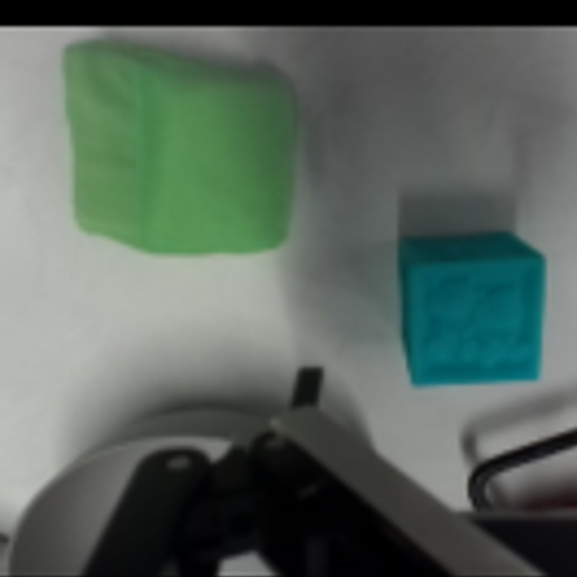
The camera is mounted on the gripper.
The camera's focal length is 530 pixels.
The estimated depth of pixel <6, 255> from the camera is 0.27 meters.
Pixel <330, 50> lies at roughly 0.23 meters from the camera.
Measured from the camera, pixel <439, 203> is 0.24 meters away.
